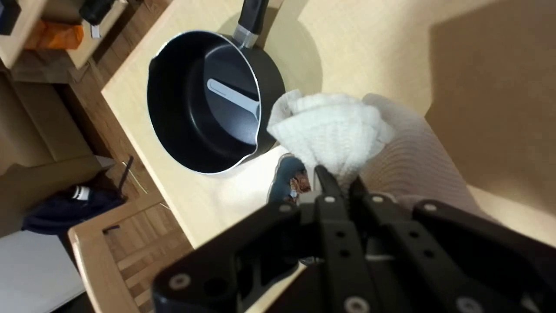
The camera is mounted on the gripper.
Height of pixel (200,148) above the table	1.7 in
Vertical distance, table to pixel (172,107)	1.9 in
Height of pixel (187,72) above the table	0.8 in
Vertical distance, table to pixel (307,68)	0.0 in
